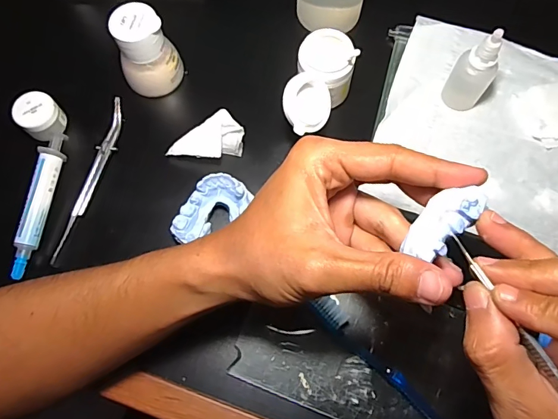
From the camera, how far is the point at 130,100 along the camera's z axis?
36.9cm

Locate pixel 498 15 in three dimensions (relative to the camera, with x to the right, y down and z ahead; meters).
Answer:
(0.247, -0.218, 0.482)

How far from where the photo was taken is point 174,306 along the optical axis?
24.2 cm

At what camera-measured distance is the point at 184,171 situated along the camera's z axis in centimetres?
36.4

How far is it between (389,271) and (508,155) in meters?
0.215

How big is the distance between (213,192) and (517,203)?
23.4 centimetres

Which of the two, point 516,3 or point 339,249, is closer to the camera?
point 339,249

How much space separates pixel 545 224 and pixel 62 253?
37.0 centimetres

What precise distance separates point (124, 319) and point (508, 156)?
0.309 m

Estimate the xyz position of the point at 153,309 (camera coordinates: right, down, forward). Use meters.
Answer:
(-0.071, 0.056, 0.243)

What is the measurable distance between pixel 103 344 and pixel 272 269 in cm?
11.6

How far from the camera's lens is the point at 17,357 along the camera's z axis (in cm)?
24.1

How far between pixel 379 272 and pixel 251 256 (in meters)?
0.066

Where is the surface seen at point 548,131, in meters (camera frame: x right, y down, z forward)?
(0.215, -0.062, 0.339)

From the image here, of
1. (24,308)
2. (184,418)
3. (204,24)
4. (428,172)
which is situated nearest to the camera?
(428,172)

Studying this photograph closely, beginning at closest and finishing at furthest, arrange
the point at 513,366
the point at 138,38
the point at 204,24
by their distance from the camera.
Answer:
the point at 513,366 → the point at 138,38 → the point at 204,24

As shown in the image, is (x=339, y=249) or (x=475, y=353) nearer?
(x=475, y=353)

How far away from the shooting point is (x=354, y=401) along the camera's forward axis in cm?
29.0

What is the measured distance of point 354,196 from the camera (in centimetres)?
24.6

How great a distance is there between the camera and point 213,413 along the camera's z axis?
0.291m

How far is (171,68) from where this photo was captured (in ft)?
1.200

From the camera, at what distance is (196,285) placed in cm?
23.5

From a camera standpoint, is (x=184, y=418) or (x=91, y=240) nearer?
(x=184, y=418)
